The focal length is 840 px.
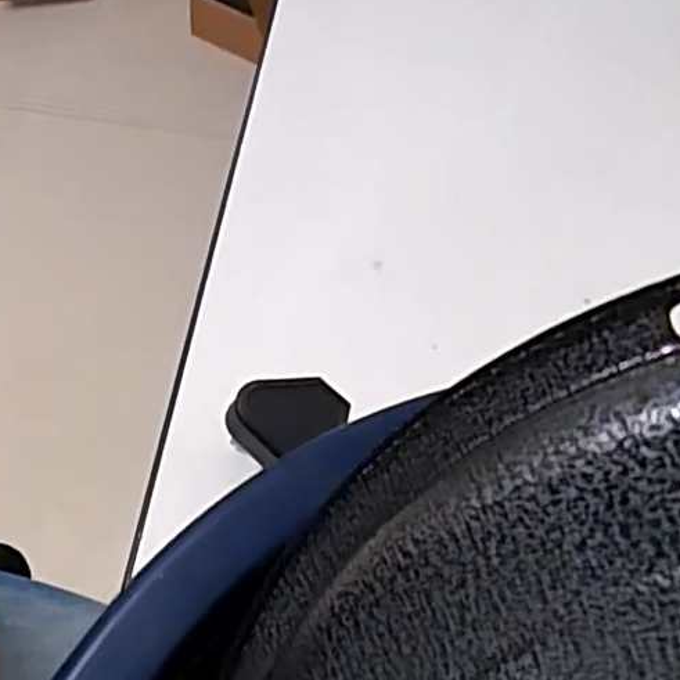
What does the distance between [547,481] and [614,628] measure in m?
0.022

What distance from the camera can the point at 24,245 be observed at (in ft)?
4.912

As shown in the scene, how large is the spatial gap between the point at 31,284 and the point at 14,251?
2.86 inches

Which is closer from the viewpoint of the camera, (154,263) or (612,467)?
(612,467)

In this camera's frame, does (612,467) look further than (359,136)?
No

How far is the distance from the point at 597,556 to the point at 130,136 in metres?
1.322

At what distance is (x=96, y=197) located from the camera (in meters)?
1.427

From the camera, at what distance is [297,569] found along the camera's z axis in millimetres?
173

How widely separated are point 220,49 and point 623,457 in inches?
57.11

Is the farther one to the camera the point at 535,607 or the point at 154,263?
the point at 154,263

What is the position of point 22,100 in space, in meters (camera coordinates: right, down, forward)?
(-0.517, -0.390, 1.327)

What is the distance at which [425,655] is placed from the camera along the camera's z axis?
135 mm

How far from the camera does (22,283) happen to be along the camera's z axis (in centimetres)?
153.4

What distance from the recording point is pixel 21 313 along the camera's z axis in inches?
61.66

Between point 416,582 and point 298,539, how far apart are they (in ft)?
0.137

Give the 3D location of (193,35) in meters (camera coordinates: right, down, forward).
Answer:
(-0.256, -0.516, 1.446)

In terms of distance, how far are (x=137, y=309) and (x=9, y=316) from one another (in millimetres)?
256

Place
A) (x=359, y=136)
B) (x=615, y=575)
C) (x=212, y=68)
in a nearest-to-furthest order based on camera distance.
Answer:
(x=615, y=575)
(x=359, y=136)
(x=212, y=68)

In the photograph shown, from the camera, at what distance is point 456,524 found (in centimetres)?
13.5

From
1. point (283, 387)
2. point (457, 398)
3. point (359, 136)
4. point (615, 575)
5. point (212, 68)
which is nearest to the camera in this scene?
point (615, 575)

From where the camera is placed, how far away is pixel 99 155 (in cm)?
137.1

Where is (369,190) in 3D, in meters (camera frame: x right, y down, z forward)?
(0.019, -0.119, 0.704)

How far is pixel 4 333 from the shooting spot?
1580 mm
